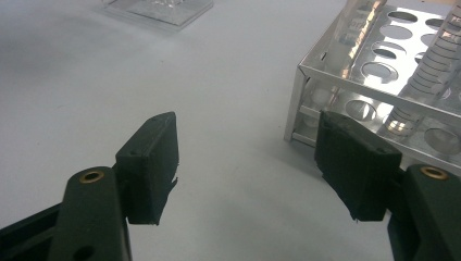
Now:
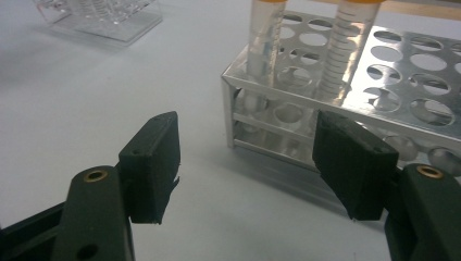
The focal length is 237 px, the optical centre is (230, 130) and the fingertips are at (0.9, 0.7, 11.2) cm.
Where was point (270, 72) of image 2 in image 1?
[352, 64]
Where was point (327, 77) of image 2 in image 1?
[424, 74]
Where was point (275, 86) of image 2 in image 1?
[355, 79]
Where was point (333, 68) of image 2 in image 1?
[435, 65]
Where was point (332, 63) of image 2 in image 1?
[434, 59]
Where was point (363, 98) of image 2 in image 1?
out of view
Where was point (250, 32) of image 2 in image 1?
[336, 21]
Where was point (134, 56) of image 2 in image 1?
[186, 40]
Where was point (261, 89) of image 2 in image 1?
[337, 82]
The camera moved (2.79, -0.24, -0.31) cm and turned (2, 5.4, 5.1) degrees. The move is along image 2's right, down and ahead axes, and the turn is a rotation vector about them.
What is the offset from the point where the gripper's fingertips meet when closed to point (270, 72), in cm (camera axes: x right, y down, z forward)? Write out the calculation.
Match in image 1: (352, 64)
Lens distortion: small
Without the rotation = (352, 64) rotated by (-2, -5.4, -5.1) degrees = (318, 66)
Disparity in x = 318 − 270 = 48 px
Pixels from centre = 318 − 230 = 88 px
Depth = (focal length × move right − pixels from centre × move ahead) / disparity = (237 × 2.79 − 88 × (-0.31)) / 48 = (661.23 − (-27.28)) / 48 = 688.51 / 48 = 14.3 cm
Right of the camera = (x − centre x) × depth / focal length = (270 − 230) × 14.3 / 237 = 2.4 cm
Down from the camera = (y − centre y) × depth / focal length = (72 − 130) × 14.3 / 237 = -3.5 cm
Offset = (right, down, depth) − fingertips = (2.4, -3.5, 14.3) − (0.9, 0.7, 11.2) = (1.5, -4.2, 3.1) cm
Between the fingers? no
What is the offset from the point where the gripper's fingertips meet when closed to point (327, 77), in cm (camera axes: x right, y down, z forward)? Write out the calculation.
Match in image 1: (424, 74)
Lens distortion: small
Without the rotation = (424, 74) rotated by (-2, -5.4, -5.1) degrees = (383, 71)
Disparity in x = 383 − 327 = 56 px
Pixels from centre = 383 − 230 = 153 px
Depth = (focal length × move right − pixels from centre × move ahead) / disparity = (237 × 2.79 − 153 × (-0.31)) / 56 = (661.23 − (-47.43)) / 56 = 708.66 / 56 = 12.7 cm
Right of the camera = (x − centre x) × depth / focal length = (327 − 230) × 12.7 / 237 = 5.2 cm
Down from the camera = (y − centre y) × depth / focal length = (77 − 130) × 12.7 / 237 = -2.8 cm
Offset = (right, down, depth) − fingertips = (5.2, -2.8, 12.7) − (0.9, 0.7, 11.2) = (4.3, -3.5, 1.5) cm
Between the fingers? no
